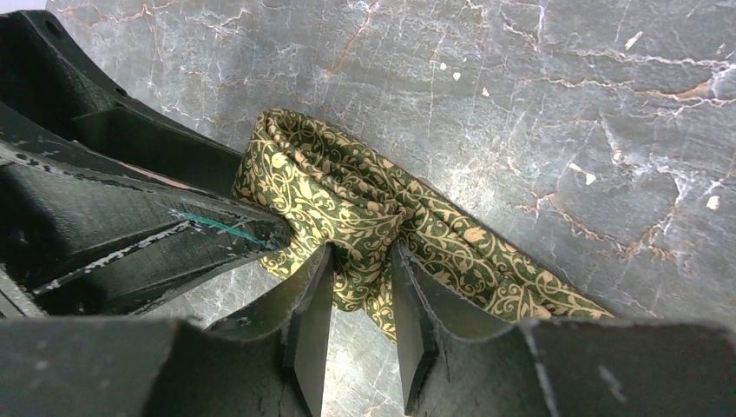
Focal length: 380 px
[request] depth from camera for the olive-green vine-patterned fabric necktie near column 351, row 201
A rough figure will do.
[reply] Depth: 0.13 metres.
